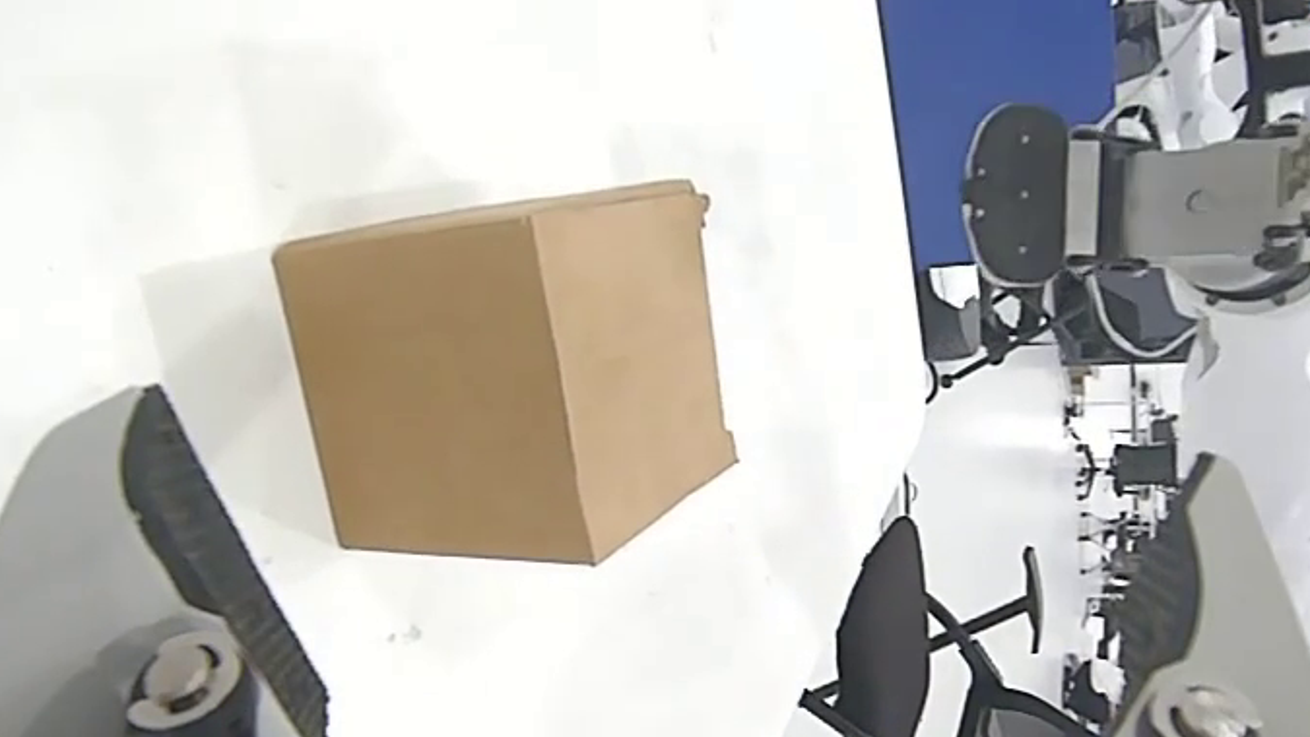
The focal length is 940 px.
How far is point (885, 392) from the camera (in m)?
0.710
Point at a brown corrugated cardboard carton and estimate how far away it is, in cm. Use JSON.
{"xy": [513, 369], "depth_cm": 21.3}
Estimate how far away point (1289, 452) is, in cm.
44.1
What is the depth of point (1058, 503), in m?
5.261
